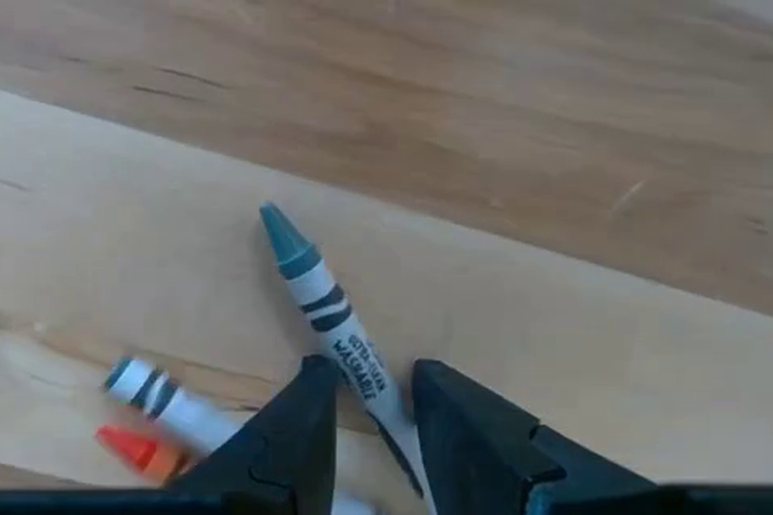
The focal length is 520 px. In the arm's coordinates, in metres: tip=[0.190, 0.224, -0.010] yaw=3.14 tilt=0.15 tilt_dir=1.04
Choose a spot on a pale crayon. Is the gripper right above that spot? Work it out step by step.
Pale crayon: at (150, 387)
Where the gripper would land: (384, 377)
Gap right in the picture ≈ -0.049 m
Gap up in the picture ≈ -0.002 m
Picture right, in the arm's axes = (cos(yaw), sin(yaw)) = (cos(3.14), sin(3.14)) = (-1.000, 0.002)
Picture up, in the arm's axes = (-sin(yaw), cos(yaw)) = (-0.002, -1.000)
Move = gap right * picture right + gap up * picture up = -0.049 * (-1.000, 0.002) + (-0.002) * (-0.002, -1.000) = (0.049, 0.002) m
Goal = tip + move = (0.190, 0.224) + (0.049, 0.002) = (0.239, 0.226) m
Length of the move = sqrt(0.049^2 + 0.002^2) = 0.049 m
Lined up (within 0.02 m)? 0.049 >= 0.02, so no
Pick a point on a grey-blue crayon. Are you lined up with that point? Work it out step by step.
Grey-blue crayon: at (321, 306)
Where the gripper would land: (384, 377)
Gap right in the picture ≈ -0.012 m
Gap up in the picture ≈ 0.021 m
Picture right, in the arm's axes = (cos(yaw), sin(yaw)) = (cos(3.14), sin(3.14)) = (-1.000, 0.002)
Picture up, in the arm's axes = (-sin(yaw), cos(yaw)) = (-0.002, -1.000)
Move = gap right * picture right + gap up * picture up = -0.012 * (-1.000, 0.002) + 0.021 * (-0.002, -1.000) = (0.012, -0.021) m
Goal = tip + move = (0.190, 0.224) + (0.012, -0.021) = (0.202, 0.203) m
Length of the move = sqrt(0.012^2 + (-0.021)^2) = 0.024 m
Lined up (within 0.02 m)? 0.024 >= 0.02, so no
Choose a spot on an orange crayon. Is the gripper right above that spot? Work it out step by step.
Orange crayon: at (129, 444)
Where the gripper would land: (384, 377)
Gap right in the picture ≈ -0.057 m
Gap up in the picture ≈ -0.019 m
Picture right, in the arm's axes = (cos(yaw), sin(yaw)) = (cos(3.14), sin(3.14)) = (-1.000, 0.002)
Picture up, in the arm's axes = (-sin(yaw), cos(yaw)) = (-0.002, -1.000)
Move = gap right * picture right + gap up * picture up = -0.057 * (-1.000, 0.002) + (-0.019) * (-0.002, -1.000) = (0.057, 0.019) m
Goal = tip + move = (0.190, 0.224) + (0.057, 0.019) = (0.247, 0.243) m
Length of the move = sqrt(0.057^2 + 0.019^2) = 0.060 m
Lined up (within 0.02 m)? 0.060 >= 0.02, so no
